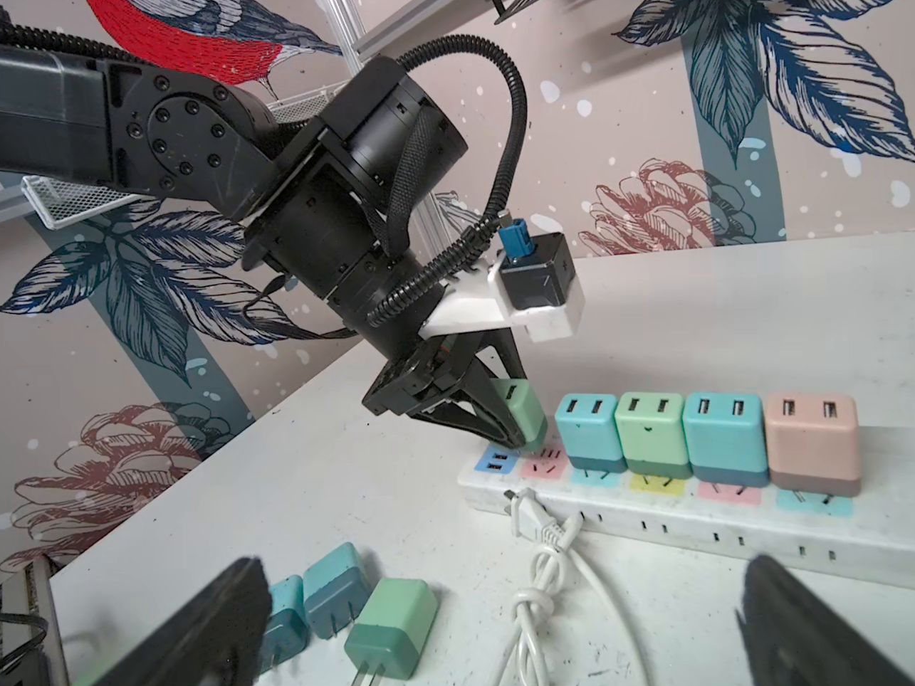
**Question:** If x increases rightward in the image, is the image x of the pink charger at (811, 442) minus the image x of the green charger at (647, 430) negative or positive?
**Answer:** positive

**Question:** From the camera's view, which side of the power strip should you push, left or right, to slide it toward the green charger at (647, 430)?
**Answer:** right

**Question:** Starting from the centre of the picture, which direction leads toward the pink charger at (811, 442), right or left?
**Answer:** right

**Question:** Leaving out the nearer of the pink charger at (811, 442) and the pink socket to the camera, is the pink charger at (811, 442) the one left?
**Answer:** no

**Question:** If I tell a helper to swap the pink socket with the power strip, in which direction would they carry the power strip across the image, left or right?
**Answer:** left

